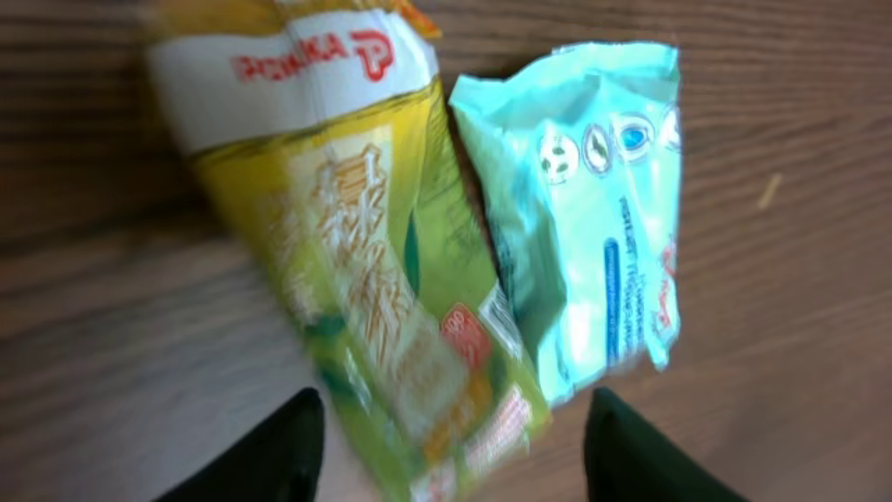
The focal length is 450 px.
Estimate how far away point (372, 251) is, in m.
0.100
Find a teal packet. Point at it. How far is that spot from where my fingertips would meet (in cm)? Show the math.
Where the fingertips would meet: pixel (443, 412), depth ≈ 9.5 cm
Teal packet: pixel (572, 126), depth ≈ 12.3 cm
Forward = object depth - fingertip depth = 12.3 - 9.5 = 2.8 cm
Right of the fingertips ≈ 3.5 cm
Down from the fingertips ≈ -6.8 cm
Straight-line distance = sqrt(forward^2 + right^2 + down^2) = sqrt(2.8^2 + 3.5^2 + (-6.8)^2) = 8.1 cm
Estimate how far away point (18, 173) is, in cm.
9.8
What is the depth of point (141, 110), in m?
0.105
